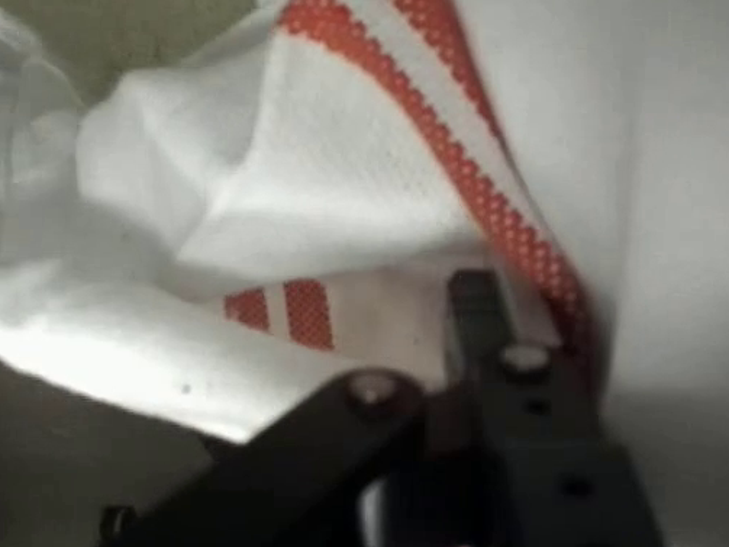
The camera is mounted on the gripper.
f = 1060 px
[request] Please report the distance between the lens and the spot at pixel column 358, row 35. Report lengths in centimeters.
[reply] 15.4
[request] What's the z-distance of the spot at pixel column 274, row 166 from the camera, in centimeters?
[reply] 15.7
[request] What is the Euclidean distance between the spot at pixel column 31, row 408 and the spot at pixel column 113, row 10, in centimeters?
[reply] 65.8
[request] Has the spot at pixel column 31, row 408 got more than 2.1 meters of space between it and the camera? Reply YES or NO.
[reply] NO.
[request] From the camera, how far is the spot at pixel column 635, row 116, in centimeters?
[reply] 13.1
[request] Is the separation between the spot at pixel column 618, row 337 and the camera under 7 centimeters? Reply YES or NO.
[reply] NO.
